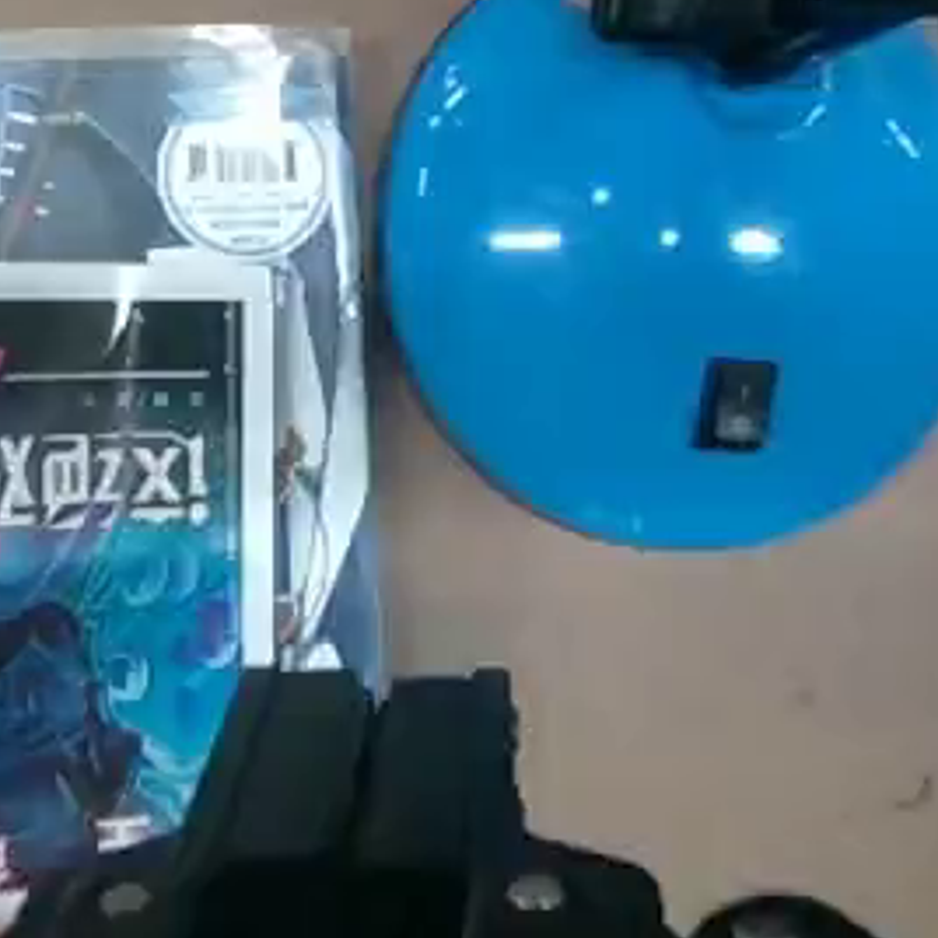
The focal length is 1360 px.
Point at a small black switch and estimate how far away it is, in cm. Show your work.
Position in the image: (740, 386)
Endpoints: (730, 448), (742, 361)
Apparent size = √((742 - 730)² + (448 - 361)²) = 88 px
Real size ≈ 1.8 cm
Distance from the camera = focal length × real size / apparent size = 1360 × 1.8 / 88 = 27.8 cm
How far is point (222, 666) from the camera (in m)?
0.273
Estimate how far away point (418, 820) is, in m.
0.116
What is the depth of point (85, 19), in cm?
28.0
